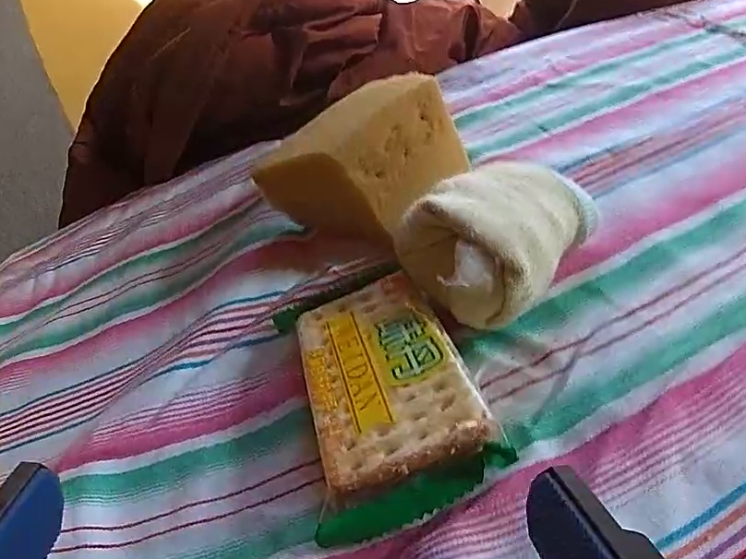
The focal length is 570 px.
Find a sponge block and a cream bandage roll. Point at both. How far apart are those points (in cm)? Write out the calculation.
Sponge block: at (348, 174), depth ≈ 23.3 cm
Cream bandage roll: at (481, 241), depth ≈ 17.0 cm
Difference across the image ≈ 4.9 cm
Depth difference = 23.3 - 17.0 = 6.3 cm
Straight-line distance = √(difference across the image² + depth difference²) = √(4.9² + 6.3²) = 8.0 cm
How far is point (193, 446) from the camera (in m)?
0.202
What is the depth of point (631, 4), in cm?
37.6
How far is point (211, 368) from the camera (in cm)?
23.4
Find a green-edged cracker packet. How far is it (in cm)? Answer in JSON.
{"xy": [410, 436], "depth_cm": 14.6}
